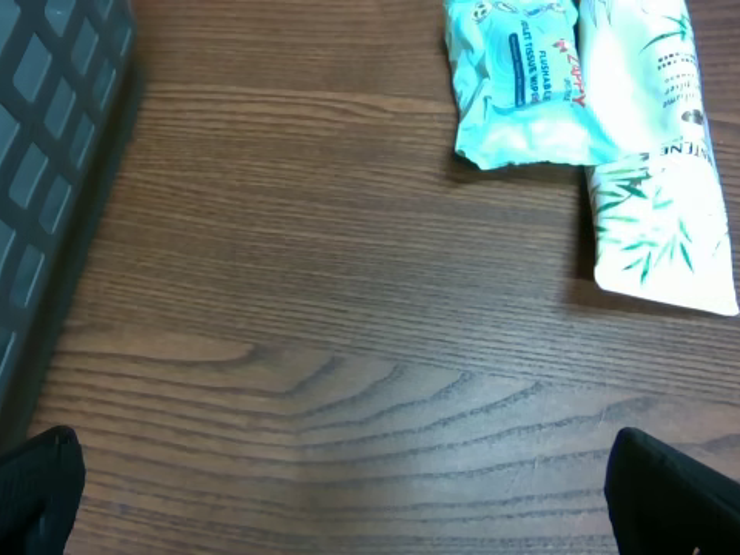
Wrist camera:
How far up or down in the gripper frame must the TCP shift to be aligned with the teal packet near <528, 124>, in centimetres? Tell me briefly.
3.3 centimetres up relative to the gripper axis.

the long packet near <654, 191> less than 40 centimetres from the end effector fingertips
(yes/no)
yes

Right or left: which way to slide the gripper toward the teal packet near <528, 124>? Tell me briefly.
Right, as far as I can tell.

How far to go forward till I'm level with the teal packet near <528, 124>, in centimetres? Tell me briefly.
18.3 centimetres forward.

